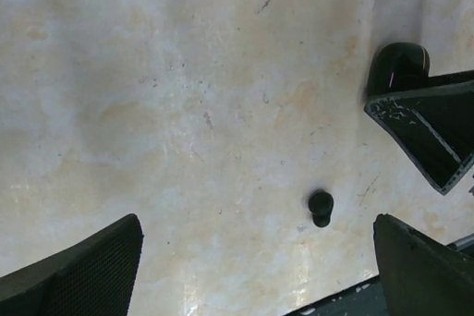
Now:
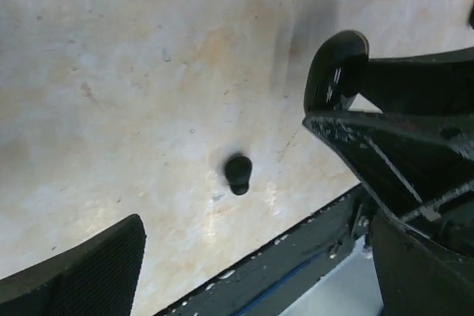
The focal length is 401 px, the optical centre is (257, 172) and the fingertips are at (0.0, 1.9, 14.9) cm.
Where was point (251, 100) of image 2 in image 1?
[334, 143]
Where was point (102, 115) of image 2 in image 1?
[215, 139]
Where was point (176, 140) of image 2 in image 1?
[269, 169]
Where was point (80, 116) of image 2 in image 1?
[201, 137]
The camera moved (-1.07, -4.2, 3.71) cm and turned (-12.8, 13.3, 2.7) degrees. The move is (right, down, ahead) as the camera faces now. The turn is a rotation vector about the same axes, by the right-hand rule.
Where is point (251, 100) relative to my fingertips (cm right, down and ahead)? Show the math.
Same point in image 1: (334, 143)
Lens distortion: small
With the camera's turn undone = (334, 143) rotated by (12.8, -13.3, -2.7) degrees = (237, 49)
Parallax in y = 49 - 100 = -51 px
Pixels from centre = 49 - 172 = -123 px
Depth = (focal length · move down - pixels from centre · move ahead) / parallax = (401 · (-4.2) - (-123) · 3.71) / (-51) = (-1684.2 - (-456.33)) / (-51) = -1227.87 / (-51) = 24.1 cm
Right of the camera = (x - centre x) · depth / focal length = (251 - 257) · 24.1 / 401 = -0.4 cm
Down from the camera = (y - centre y) · depth / focal length = (100 - 172) · 24.1 / 401 = -4.3 cm
From the fingertips = (right, down, depth) - fingertips = (-0.4, -4.3, 24.1) - (0.0, 1.9, 14.9) = (-0.4, -6.2, 9.2) cm
Between the fingers? no
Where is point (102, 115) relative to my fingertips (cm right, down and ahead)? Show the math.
Same point in image 1: (215, 139)
Lens distortion: small
With the camera's turn undone = (215, 139) rotated by (12.8, -13.3, -2.7) degrees = (108, 45)
Parallax in y = 45 - 115 = -70 px
Pixels from centre = 45 - 172 = -127 px
Depth = (focal length · move down - pixels from centre · move ahead) / parallax = (401 · (-4.2) - (-127) · 3.71) / (-70) = (-1684.2 - (-471.17)) / (-70) = -1213.03 / (-70) = 17.3 cm
Right of the camera = (x - centre x) · depth / focal length = (102 - 257) · 17.3 / 401 = -6.7 cm
Down from the camera = (y - centre y) · depth / focal length = (115 - 172) · 17.3 / 401 = -2.5 cm
From the fingertips = (right, down, depth) - fingertips = (-6.7, -2.5, 17.3) - (0.0, 1.9, 14.9) = (-6.7, -4.4, 2.4) cm
Between the fingers? no
